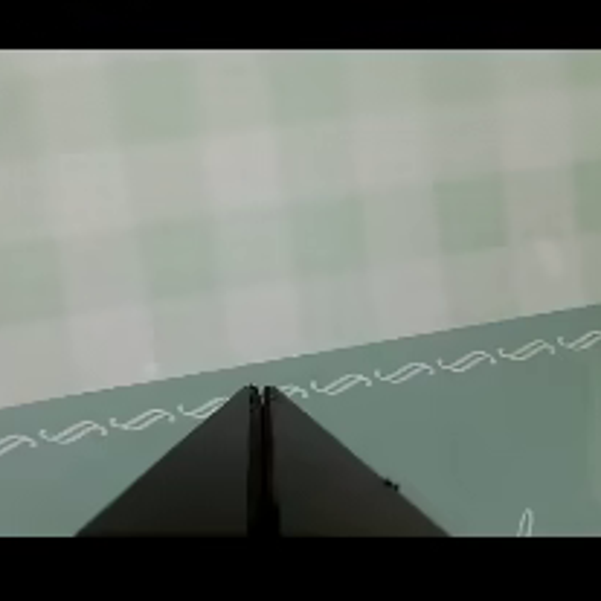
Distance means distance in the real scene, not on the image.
range the spot at column 103, row 317 to the spot at column 526, row 248 ... 22 cm
range to the spot at column 526, row 248 ... 38 cm
the spot at column 570, row 445 distance to camera ... 39 cm
